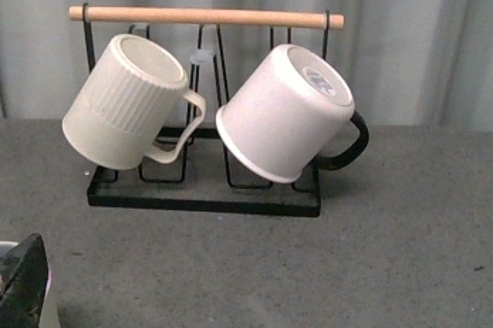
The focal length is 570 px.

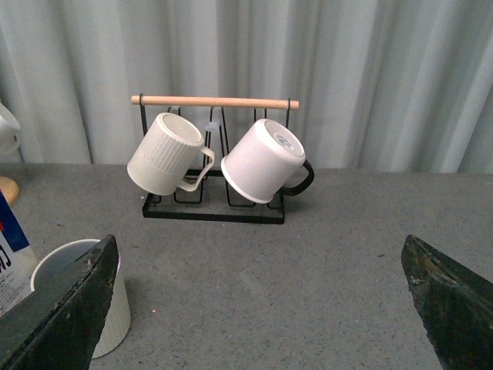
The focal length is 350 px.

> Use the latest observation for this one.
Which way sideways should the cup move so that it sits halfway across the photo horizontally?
right
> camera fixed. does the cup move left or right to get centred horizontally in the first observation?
right
